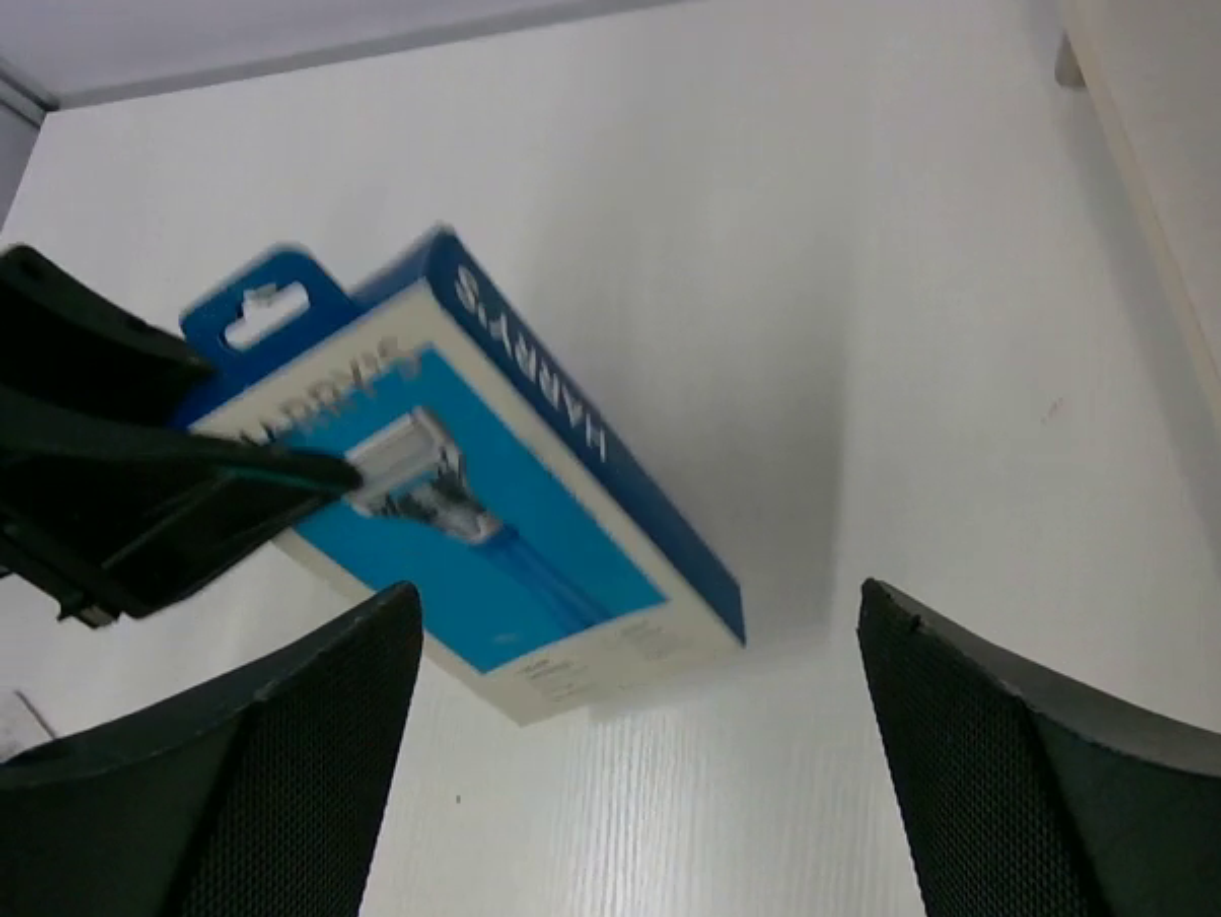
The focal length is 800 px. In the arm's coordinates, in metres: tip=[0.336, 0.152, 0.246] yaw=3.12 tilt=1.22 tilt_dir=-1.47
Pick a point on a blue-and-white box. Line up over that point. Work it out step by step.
Blue-and-white box: pixel (570, 589)
Going straight down, the gripper lands at: (807, 694)
Error right in the picture ≈ -0.066 m
Error up in the picture ≈ 0.030 m
Picture right, in the arm's axes = (cos(yaw), sin(yaw)) = (cos(3.12), sin(3.12)) = (-1.000, 0.022)
Picture up, in the arm's axes = (-sin(yaw), cos(yaw)) = (-0.022, -1.000)
Move = error right × picture right + error up × picture up = -0.066 × (-1.000, 0.022) + 0.030 × (-0.022, -1.000) = (0.065, -0.031) m
New position = tip + move = (0.336, 0.152) + (0.065, -0.031) = (0.401, 0.121) m
Length of the move = √(0.065² + (-0.031)²) = 0.072 m
Lined up already (within 0.02 m)? 0.072 ≥ 0.02, so no
